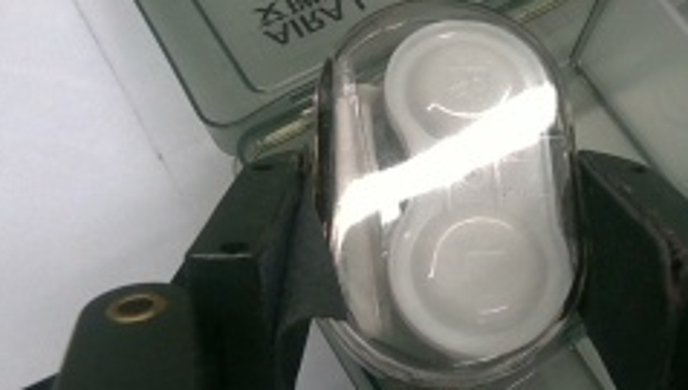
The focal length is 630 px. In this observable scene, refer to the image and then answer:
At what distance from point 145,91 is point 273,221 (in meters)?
0.108

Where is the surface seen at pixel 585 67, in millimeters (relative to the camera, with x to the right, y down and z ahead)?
(67, -35, 170)

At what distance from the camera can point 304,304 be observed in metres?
0.088

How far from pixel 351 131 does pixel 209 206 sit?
0.076 meters

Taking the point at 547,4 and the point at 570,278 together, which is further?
the point at 547,4

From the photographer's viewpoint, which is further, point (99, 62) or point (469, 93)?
point (99, 62)

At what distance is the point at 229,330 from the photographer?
0.263 ft

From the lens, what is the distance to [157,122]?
17.7 cm

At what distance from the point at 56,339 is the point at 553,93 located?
12.7 cm

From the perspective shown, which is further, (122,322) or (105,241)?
(105,241)

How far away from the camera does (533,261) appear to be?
0.092m

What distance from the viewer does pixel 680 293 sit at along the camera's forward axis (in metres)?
0.073

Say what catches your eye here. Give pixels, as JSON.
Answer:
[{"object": "clear oval case", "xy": [452, 192]}]

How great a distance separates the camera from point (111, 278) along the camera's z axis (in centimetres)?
16.0

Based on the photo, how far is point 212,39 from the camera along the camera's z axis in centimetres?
16.8

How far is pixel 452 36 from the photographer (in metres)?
0.100

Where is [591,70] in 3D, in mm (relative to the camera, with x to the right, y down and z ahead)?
(68, -34, 169)

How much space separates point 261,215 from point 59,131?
111 millimetres
